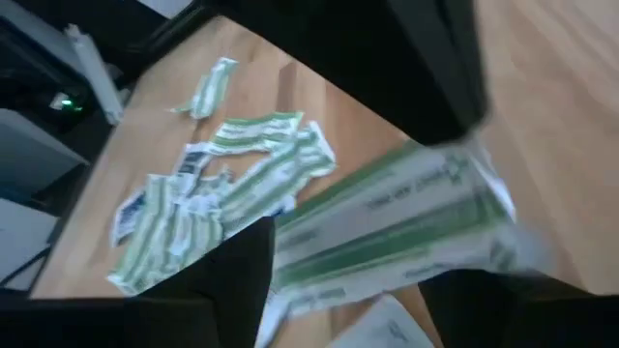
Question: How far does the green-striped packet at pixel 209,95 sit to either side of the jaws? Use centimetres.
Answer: left by 12

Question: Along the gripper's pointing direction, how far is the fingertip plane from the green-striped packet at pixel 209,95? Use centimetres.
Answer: 23

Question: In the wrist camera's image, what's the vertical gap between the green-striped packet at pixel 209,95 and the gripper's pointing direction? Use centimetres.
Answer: up by 2

